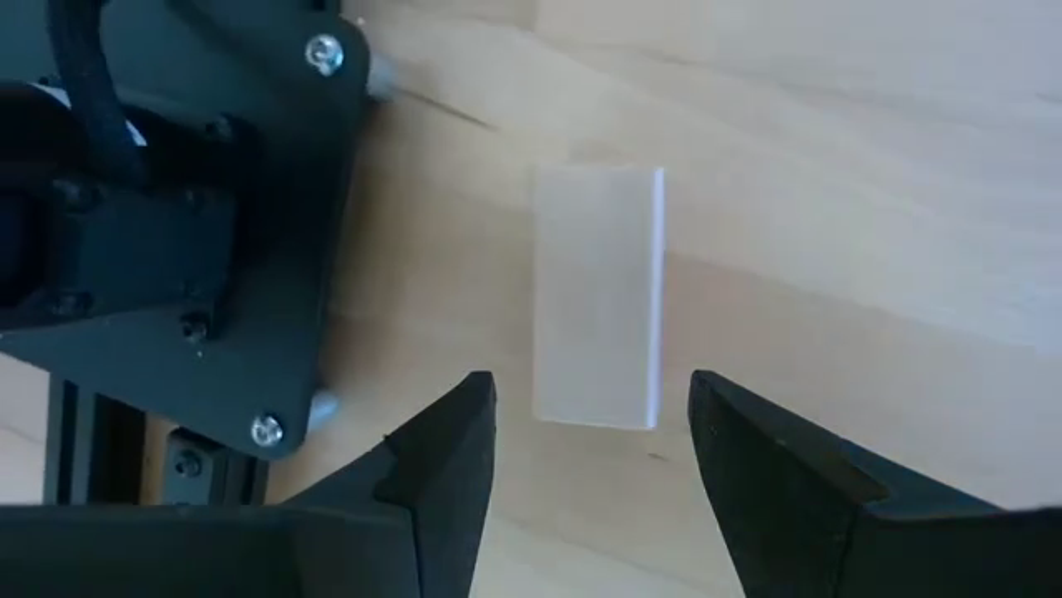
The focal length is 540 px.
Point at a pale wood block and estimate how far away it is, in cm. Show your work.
Location: (599, 201)
Opposite edges: (594, 423), (599, 166)
Size in pixels = sqrt((599 - 594)^2 + (423 - 166)^2) = 257 px
Real size: about 7.4 cm
Distance from the camera = focal length * real size / size in pixels = 540 * 7.4 / 257 = 15.5 cm
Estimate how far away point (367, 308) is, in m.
0.177
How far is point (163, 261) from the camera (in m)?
0.119
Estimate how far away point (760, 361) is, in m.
0.145
